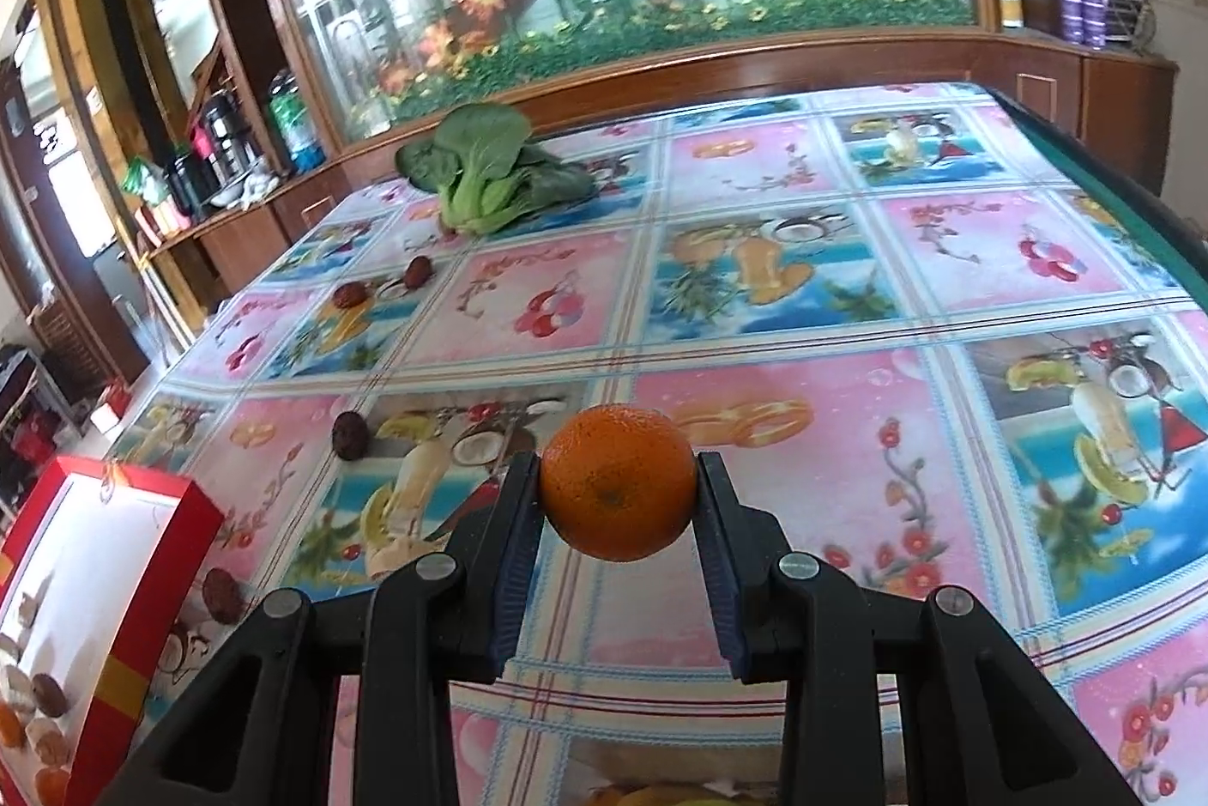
(1) need width of the orange located at x=615, y=482
(Unit: inches) Answer in JSON.
Solution: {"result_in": 1.3}
